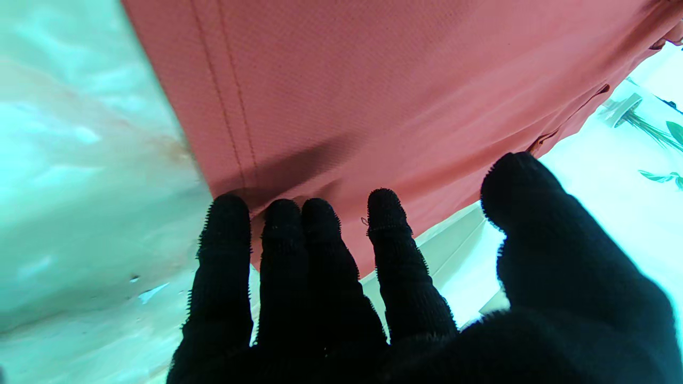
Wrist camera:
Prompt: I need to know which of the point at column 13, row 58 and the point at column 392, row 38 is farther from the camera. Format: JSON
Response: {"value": "point at column 392, row 38"}

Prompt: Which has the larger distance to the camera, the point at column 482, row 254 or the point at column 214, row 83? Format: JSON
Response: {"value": "point at column 482, row 254"}

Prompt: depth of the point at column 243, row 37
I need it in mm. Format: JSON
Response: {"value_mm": 80}

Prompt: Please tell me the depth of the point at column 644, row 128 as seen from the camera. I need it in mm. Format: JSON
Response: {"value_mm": 833}

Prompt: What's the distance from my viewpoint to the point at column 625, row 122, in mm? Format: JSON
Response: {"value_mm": 844}

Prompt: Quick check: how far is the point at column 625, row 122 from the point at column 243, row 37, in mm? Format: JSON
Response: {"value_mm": 1159}

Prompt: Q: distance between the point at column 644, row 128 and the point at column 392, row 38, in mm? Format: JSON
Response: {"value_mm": 1128}

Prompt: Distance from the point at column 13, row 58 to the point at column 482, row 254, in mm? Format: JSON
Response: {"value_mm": 596}

